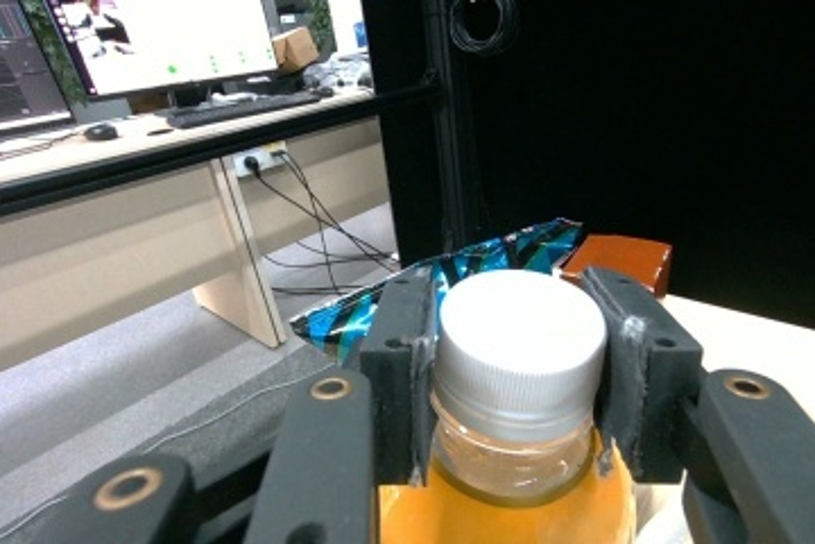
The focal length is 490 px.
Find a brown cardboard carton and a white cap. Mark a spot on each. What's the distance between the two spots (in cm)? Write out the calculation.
Brown cardboard carton: at (293, 44), depth ≈ 177.4 cm
White cap: at (519, 352), depth ≈ 7.8 cm
Difference in the image plane ≈ 105.9 cm
Depth difference = 177.4 - 7.8 = 169.6 cm
Straight-line distance = √(difference in the image plane² + depth difference²) = √(105.9² + 169.6²) = 199.9 cm
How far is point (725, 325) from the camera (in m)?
0.524
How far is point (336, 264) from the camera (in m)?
2.136
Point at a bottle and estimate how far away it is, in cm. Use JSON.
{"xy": [519, 488], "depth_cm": 8.3}
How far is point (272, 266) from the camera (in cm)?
214.4
